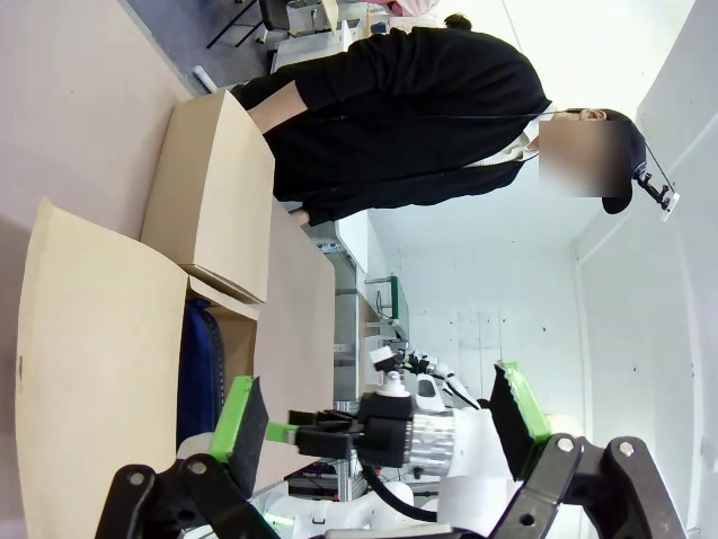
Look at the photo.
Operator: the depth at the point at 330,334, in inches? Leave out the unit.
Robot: 48.2
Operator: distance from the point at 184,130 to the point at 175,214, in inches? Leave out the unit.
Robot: 4.9
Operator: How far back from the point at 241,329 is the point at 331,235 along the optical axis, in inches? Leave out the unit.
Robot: 40.2
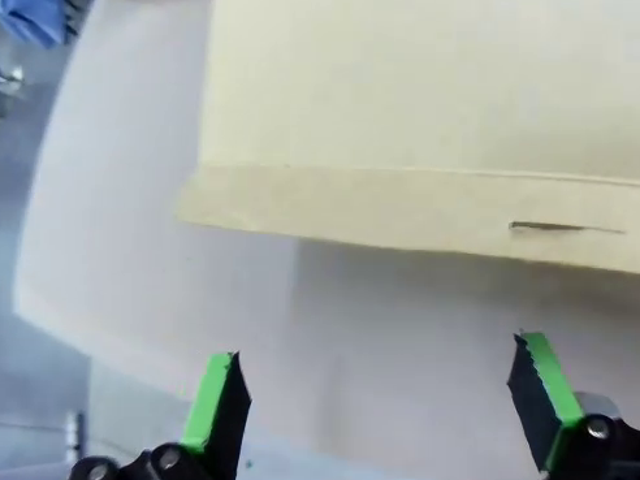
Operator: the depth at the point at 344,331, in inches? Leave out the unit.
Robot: 8.3
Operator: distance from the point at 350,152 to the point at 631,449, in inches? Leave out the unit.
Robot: 4.1
